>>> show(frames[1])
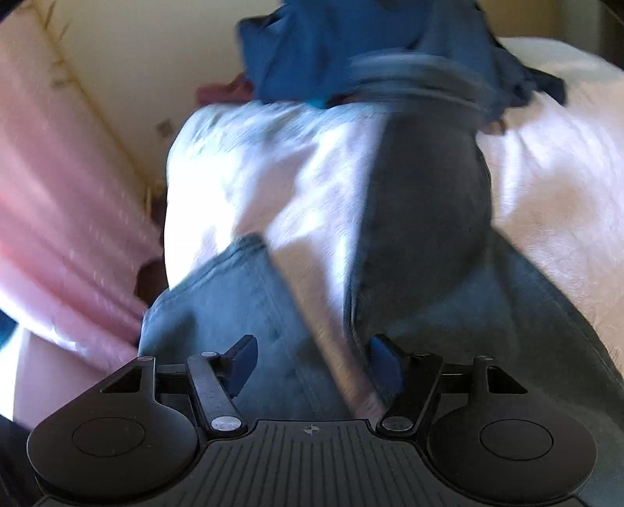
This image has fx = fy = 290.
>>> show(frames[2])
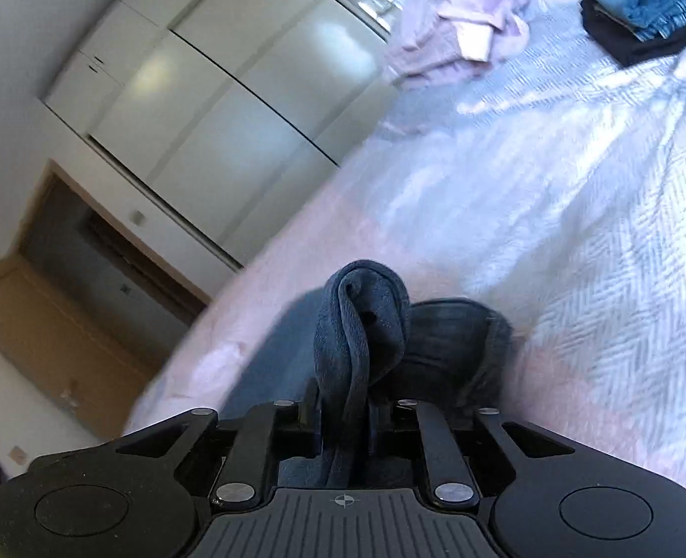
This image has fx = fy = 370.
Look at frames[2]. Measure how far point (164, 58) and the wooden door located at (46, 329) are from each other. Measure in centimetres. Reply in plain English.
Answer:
The actual distance between point (164, 58) and the wooden door located at (46, 329) is close to 200.9 cm.
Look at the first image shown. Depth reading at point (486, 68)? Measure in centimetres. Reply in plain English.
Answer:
The distance between the lens and point (486, 68) is 27.2 cm.
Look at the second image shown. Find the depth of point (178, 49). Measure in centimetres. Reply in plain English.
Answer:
From where the picture was taken, point (178, 49) is about 195.1 cm away.
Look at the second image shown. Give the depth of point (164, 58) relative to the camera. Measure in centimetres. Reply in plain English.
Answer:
From the look of it, point (164, 58) is 195.6 cm from the camera.
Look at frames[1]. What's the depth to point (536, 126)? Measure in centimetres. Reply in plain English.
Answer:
The depth of point (536, 126) is 29.6 cm.
